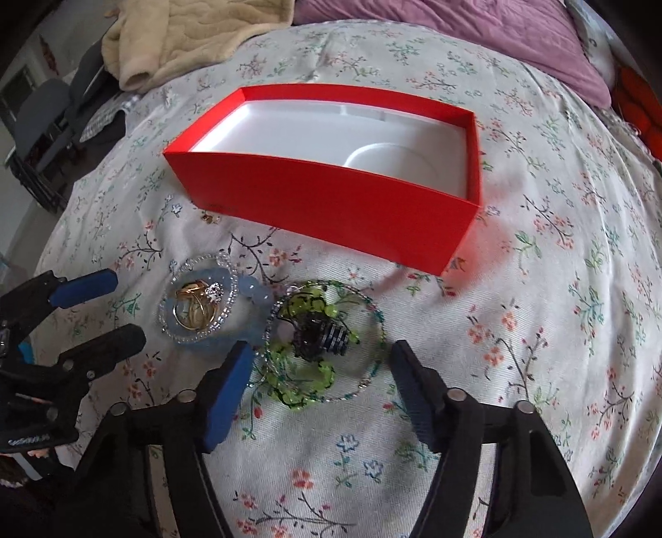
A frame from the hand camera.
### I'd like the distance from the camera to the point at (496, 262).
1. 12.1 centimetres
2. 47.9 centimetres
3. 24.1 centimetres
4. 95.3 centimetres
1

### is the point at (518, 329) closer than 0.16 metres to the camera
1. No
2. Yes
2

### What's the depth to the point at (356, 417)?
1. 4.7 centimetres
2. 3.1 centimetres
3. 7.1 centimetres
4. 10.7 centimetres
4

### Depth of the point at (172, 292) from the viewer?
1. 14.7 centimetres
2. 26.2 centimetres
1

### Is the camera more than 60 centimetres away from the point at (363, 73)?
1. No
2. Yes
1

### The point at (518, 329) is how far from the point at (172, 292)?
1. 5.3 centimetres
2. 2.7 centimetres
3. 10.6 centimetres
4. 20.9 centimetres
4

